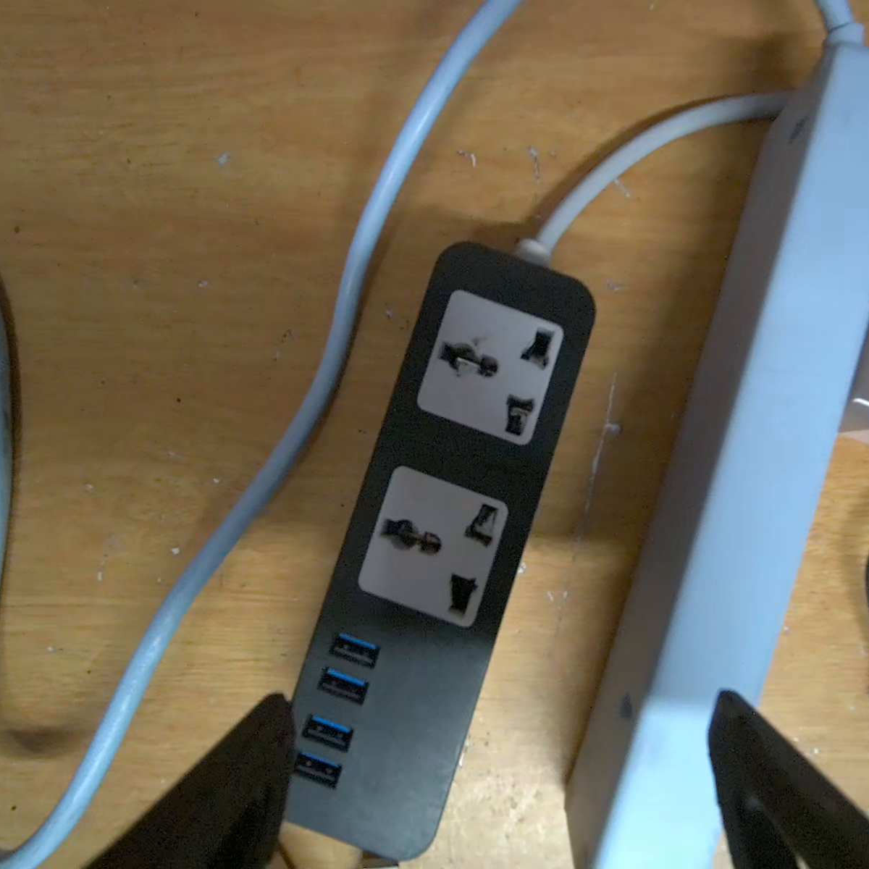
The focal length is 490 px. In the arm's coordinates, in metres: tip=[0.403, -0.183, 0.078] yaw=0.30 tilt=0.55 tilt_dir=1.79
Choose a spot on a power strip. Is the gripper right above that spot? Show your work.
Power strip: at (398, 656)
Going straight down, the gripper lands at: (484, 647)
Offset right in the image ~ -0.024 m
Offset up in the image ~ -0.002 m
Image right, in the arm's axes = (cos(yaw), sin(yaw)) = (cos(0.30), sin(0.30)) = (0.955, 0.296)
Image up, in the arm's axes = (-sin(yaw), cos(yaw)) = (-0.296, 0.955)
Move = offset right * image right + offset up * image up = -0.024 * (0.955, 0.296) + (-0.002) * (-0.296, 0.955) = (-0.022, -0.009) m
Target = tip + move = (0.403, -0.183) + (-0.022, -0.009) = (0.381, -0.192) m
Distance to move = sqrt((-0.022)**2 + (-0.009)**2) = 0.024 m
Lined up (within 0.02 m)? 0.024 >= 0.02, so no
